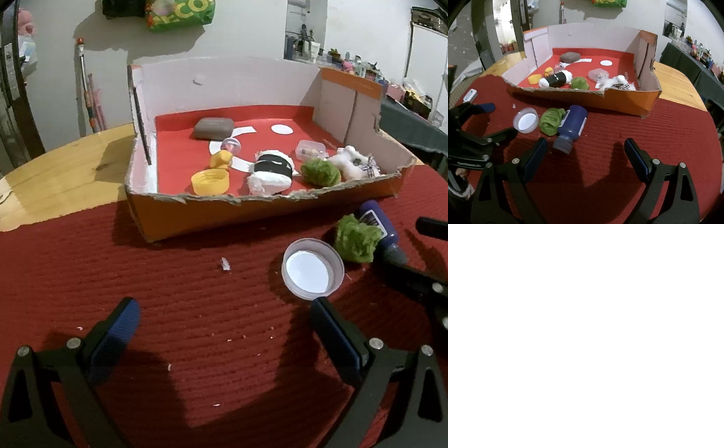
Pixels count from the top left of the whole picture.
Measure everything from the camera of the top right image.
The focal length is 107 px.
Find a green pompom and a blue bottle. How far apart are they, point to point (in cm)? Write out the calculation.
Green pompom: at (550, 121), depth ≈ 11.7 cm
Blue bottle: at (572, 121), depth ≈ 11.4 cm
Offset across the image ≈ 2.6 cm
Depth offset = 11.7 - 11.4 = 0.3 cm
Total distance = sqrt(offset across the image^2 + depth offset^2) = sqrt(2.6^2 + 0.3^2) = 2.6 cm
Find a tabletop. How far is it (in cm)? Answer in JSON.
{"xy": [672, 131], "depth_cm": 12.2}
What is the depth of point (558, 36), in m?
0.22
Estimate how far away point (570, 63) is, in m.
0.24
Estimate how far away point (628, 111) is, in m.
0.14
